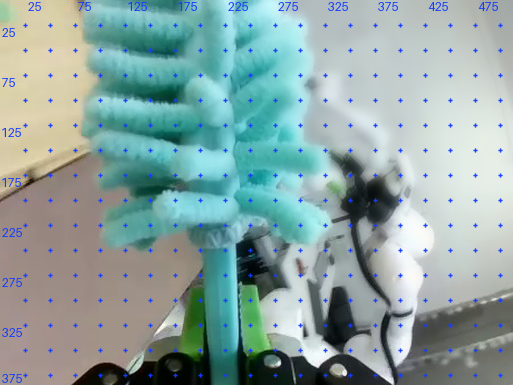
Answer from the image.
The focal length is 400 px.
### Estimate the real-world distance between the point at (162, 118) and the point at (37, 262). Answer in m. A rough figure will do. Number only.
0.6

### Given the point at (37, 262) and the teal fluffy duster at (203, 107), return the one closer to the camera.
teal fluffy duster at (203, 107)

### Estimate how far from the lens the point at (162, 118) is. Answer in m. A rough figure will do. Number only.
0.1

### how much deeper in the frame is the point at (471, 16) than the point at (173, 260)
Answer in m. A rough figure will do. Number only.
1.8

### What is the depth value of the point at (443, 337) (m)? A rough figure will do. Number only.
3.5

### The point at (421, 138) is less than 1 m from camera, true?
No

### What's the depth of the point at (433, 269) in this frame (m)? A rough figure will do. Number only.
3.7

